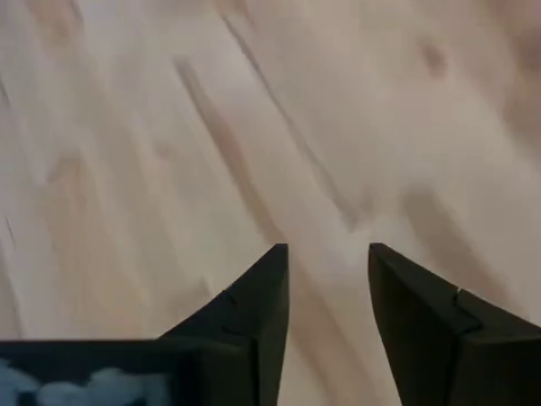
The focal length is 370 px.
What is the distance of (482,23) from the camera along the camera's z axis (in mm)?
175

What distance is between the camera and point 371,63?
0.194 meters

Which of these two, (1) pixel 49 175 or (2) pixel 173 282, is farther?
(1) pixel 49 175

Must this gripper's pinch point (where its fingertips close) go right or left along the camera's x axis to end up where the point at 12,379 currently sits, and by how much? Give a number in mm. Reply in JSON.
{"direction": "left", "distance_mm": 44}

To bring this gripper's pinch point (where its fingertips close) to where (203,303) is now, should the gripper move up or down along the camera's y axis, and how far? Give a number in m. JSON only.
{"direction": "down", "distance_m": 0.039}

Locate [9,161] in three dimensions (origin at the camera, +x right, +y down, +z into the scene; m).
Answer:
(-0.193, -0.031, 0.288)

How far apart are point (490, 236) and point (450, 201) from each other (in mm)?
24

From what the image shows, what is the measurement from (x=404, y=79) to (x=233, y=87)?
0.100m

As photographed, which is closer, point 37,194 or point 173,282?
point 173,282

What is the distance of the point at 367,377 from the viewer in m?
0.172

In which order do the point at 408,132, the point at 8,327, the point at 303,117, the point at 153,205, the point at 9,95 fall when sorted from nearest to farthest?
the point at 408,132 → the point at 303,117 → the point at 153,205 → the point at 8,327 → the point at 9,95

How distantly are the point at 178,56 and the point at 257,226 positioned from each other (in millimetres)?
126

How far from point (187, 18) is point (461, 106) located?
0.594 ft

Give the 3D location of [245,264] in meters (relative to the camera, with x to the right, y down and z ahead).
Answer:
(-0.014, 0.034, 0.205)

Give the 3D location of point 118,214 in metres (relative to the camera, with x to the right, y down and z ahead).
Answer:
(-0.096, 0.007, 0.243)

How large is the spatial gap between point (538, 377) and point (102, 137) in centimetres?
27.0

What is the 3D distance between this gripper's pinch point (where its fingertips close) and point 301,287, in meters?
0.087

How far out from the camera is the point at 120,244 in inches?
9.40

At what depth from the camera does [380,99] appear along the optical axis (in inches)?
7.46

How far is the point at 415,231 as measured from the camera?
0.174 meters

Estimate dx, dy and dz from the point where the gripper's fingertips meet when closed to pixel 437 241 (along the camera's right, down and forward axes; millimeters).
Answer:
(60, 1, 61)

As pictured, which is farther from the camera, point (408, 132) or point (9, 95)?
point (9, 95)

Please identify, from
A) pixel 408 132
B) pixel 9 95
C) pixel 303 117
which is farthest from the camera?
pixel 9 95

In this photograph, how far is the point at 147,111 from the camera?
247 millimetres

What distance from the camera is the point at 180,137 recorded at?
0.767ft

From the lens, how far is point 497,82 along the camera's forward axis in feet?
0.553

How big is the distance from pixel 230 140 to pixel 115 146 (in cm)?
8.5
